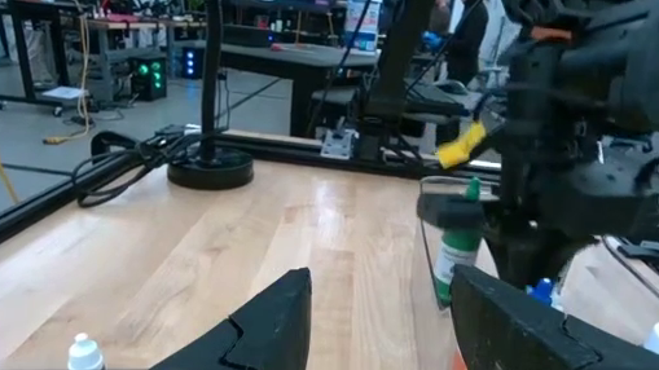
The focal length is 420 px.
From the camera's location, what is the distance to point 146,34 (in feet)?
14.39

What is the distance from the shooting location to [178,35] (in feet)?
15.84

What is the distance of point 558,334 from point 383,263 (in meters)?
0.41

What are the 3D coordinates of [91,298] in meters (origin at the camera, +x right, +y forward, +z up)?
(-0.205, 0.359, -0.098)

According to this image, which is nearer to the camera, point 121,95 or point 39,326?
point 39,326

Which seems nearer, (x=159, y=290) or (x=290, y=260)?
(x=159, y=290)

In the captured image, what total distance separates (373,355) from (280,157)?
1.580ft

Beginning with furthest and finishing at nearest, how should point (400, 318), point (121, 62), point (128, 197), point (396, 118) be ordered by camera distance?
point (121, 62), point (396, 118), point (128, 197), point (400, 318)

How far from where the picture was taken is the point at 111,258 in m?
0.42

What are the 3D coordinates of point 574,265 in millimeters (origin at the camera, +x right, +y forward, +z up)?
(301, 501, -99)

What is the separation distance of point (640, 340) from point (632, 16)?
299 millimetres

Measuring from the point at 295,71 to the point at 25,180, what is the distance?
7.346 ft

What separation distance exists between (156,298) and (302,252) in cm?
16.1

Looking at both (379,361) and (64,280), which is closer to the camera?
(379,361)

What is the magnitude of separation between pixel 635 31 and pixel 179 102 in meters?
4.60

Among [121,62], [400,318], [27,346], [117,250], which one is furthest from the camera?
[121,62]

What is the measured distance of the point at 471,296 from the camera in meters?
0.09

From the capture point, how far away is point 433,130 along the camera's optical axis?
104.3cm

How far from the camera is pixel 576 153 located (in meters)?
0.28

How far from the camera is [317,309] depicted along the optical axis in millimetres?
377

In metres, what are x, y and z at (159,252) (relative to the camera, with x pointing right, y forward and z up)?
(-0.177, 0.439, -0.071)

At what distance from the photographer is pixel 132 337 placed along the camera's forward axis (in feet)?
1.06

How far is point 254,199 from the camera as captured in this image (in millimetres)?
591
